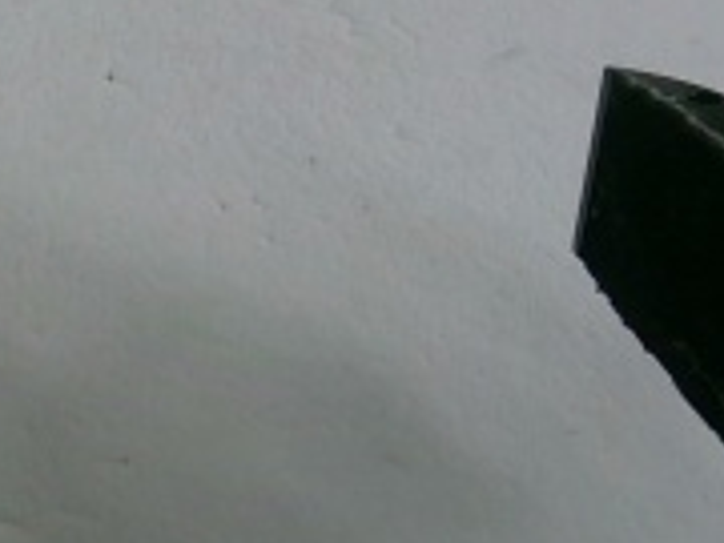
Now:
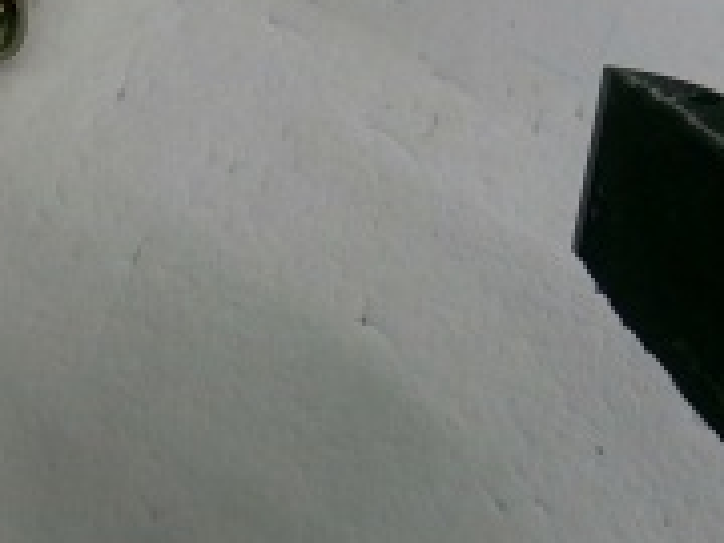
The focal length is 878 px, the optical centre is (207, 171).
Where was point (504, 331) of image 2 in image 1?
[236, 78]
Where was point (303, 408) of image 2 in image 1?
[52, 144]
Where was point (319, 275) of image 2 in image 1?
[72, 45]
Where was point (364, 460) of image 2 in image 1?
[104, 179]
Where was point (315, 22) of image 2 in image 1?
out of view
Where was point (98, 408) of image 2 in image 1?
out of view
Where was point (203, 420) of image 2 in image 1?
out of view
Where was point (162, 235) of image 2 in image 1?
out of view
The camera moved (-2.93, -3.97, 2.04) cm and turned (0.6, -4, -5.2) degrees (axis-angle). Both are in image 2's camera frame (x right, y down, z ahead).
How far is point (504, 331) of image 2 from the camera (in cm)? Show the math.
Same point in image 1: (236, 78)
Lens distortion: small
With the camera's turn undone = (236, 78) rotated by (-0.6, 4, 5.2) degrees = (305, 93)
Parallax in y = 93 - 331 = -238 px
Pixels from centre = 93 - 171 = -78 px
Depth = (focal length * move down - pixels from centre * move ahead) / parallax = (878 * (-3.97) - (-78) * 2.04) / (-238) = (-3485.66 - (-159.12)) / (-238) = -3326.54 / (-238) = 14.0 cm
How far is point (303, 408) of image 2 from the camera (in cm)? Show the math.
Same point in image 1: (52, 144)
Lens distortion: small
With the camera's turn undone = (52, 144) rotated by (-0.6, 4, 5.2) degrees = (117, 142)
Parallax in y = 142 - 408 = -266 px
Pixels from centre = 142 - 171 = -29 px
Depth = (focal length * move down - pixels from centre * move ahead) / parallax = (878 * (-3.97) - (-29) * 2.04) / (-266) = (-3485.66 - (-59.16)) / (-266) = -3426.5 / (-266) = 12.9 cm
